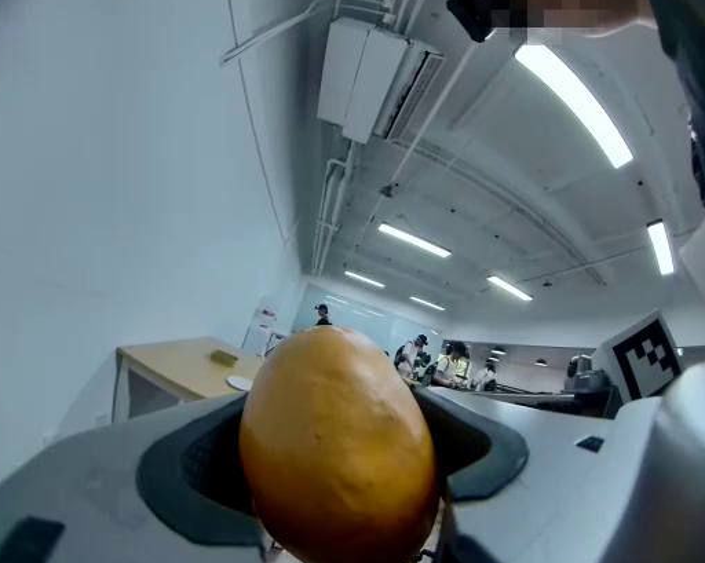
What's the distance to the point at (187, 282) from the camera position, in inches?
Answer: Around 37 in
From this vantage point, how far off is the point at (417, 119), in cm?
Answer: Around 173 cm
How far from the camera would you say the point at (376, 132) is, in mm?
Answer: Around 1557 mm
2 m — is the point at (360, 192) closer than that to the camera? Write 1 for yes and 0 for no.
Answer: 0
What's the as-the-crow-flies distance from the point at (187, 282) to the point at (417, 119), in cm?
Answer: Around 237 cm
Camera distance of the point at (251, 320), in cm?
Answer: Around 250 cm
